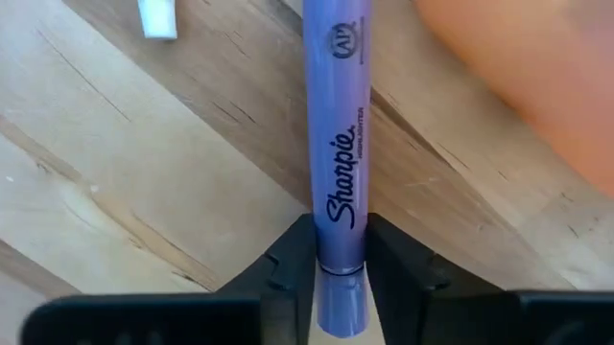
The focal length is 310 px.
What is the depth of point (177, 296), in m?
0.035
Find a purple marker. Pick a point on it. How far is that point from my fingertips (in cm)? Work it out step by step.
Where the fingertips would meet: at (343, 225), depth ≈ 10.9 cm
Purple marker: at (336, 18), depth ≈ 7.4 cm
Forward = object depth − fingertip depth = 7.4 − 10.9 = -3.5 cm
Right of the fingertips ≈ -0.5 cm
Down from the fingertips ≈ -5.5 cm
Total distance = √(forward² + right² + down²) = √((-3.5)² + (-0.5)² + (-5.5)²) = 6.5 cm
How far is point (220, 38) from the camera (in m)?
0.092
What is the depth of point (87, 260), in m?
0.119
